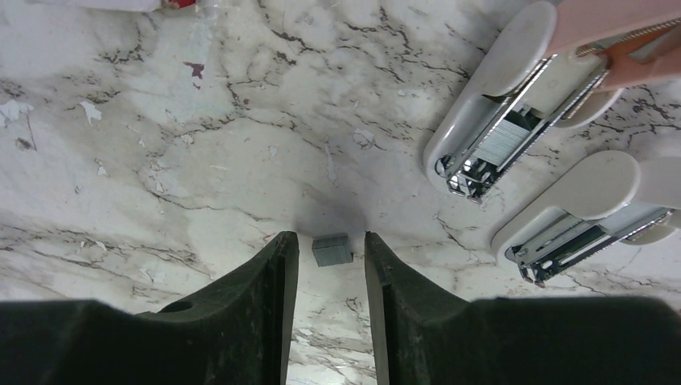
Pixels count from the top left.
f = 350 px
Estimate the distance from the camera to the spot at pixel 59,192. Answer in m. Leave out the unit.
0.15

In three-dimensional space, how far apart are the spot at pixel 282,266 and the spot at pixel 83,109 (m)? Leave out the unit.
0.10

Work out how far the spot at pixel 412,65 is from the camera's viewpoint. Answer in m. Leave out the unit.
0.11

